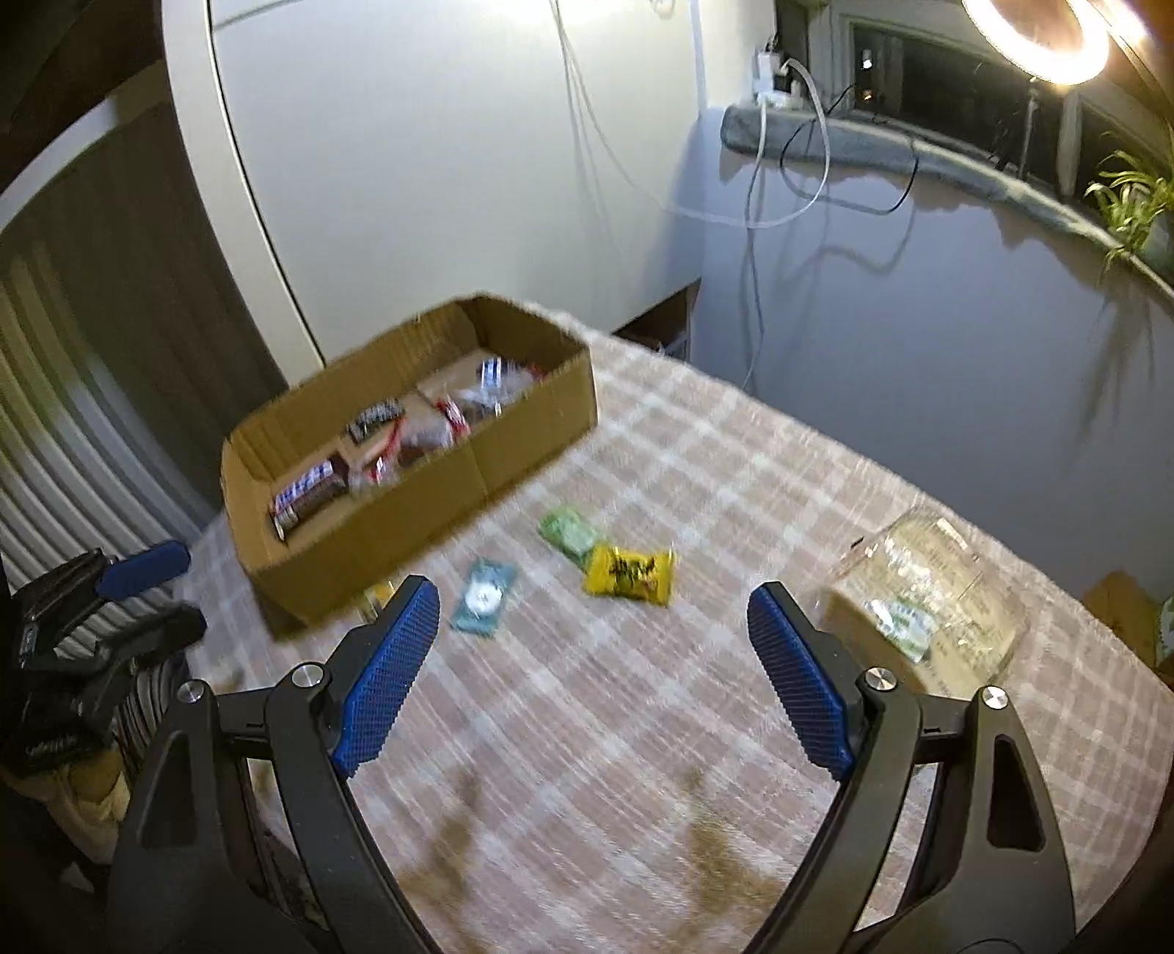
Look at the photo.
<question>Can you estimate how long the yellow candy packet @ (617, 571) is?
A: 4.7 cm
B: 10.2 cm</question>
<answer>A</answer>
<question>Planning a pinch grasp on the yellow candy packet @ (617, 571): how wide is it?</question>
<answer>2.5 cm</answer>
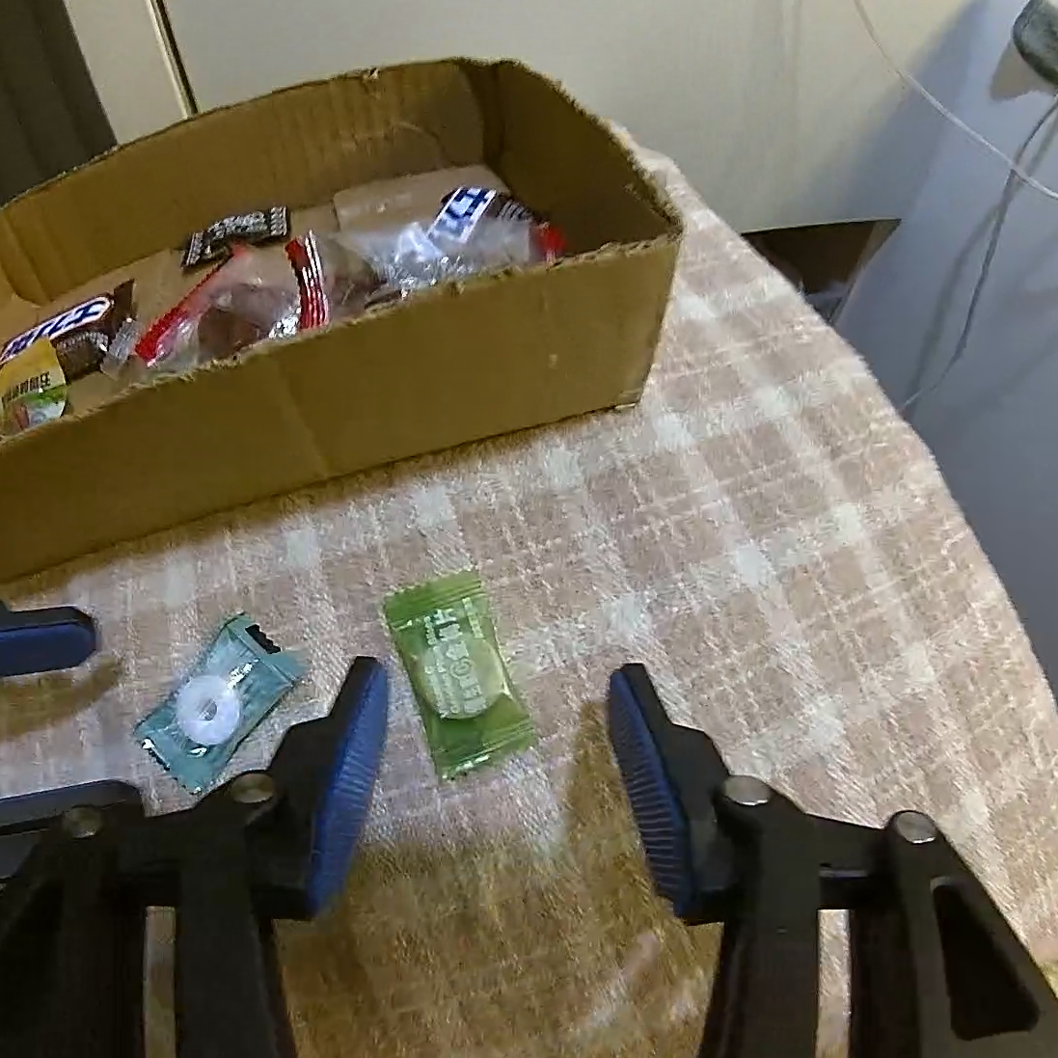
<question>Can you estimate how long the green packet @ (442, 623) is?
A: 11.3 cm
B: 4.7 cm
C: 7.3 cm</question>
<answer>B</answer>
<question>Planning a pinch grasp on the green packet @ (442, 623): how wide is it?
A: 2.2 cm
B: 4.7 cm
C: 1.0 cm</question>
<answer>A</answer>
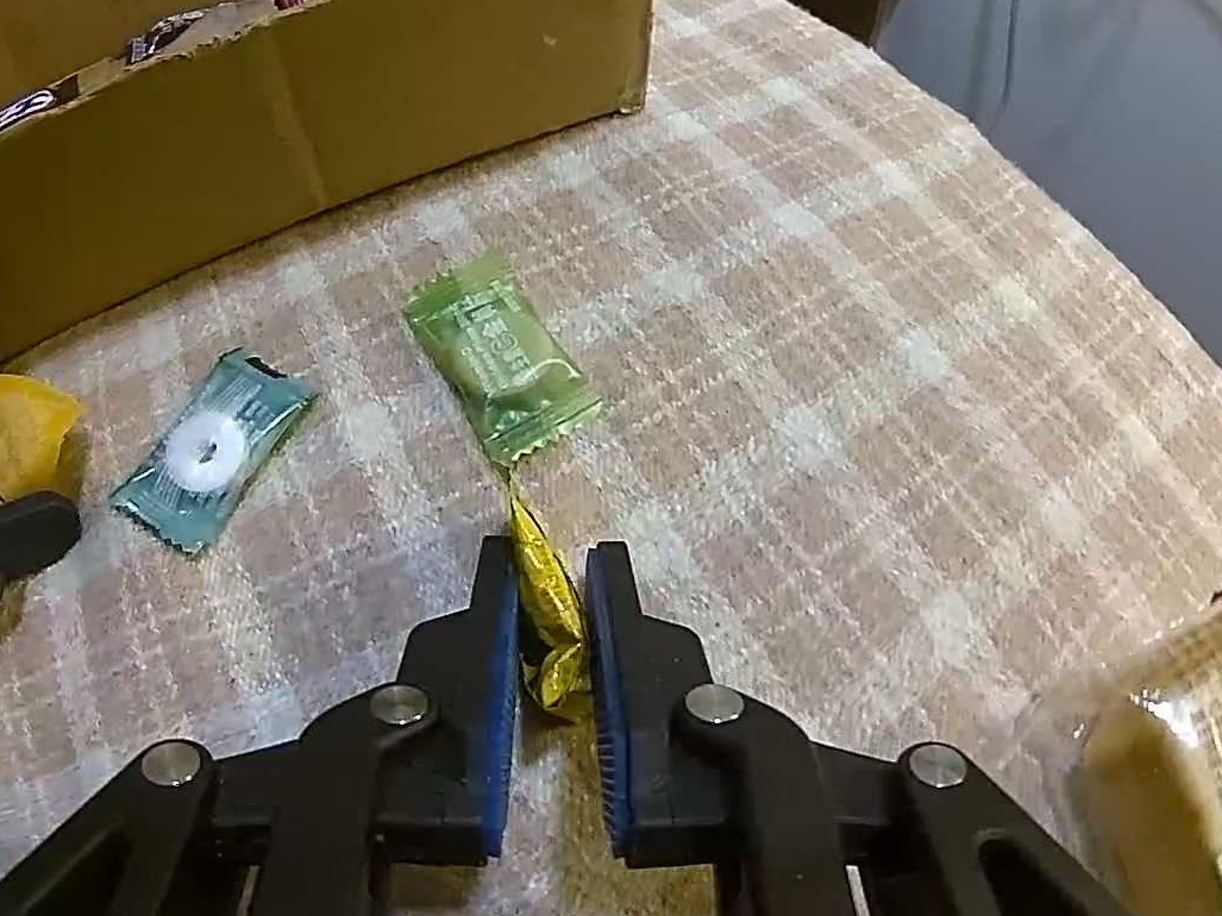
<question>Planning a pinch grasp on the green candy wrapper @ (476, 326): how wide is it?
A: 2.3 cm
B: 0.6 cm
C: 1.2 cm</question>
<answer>A</answer>
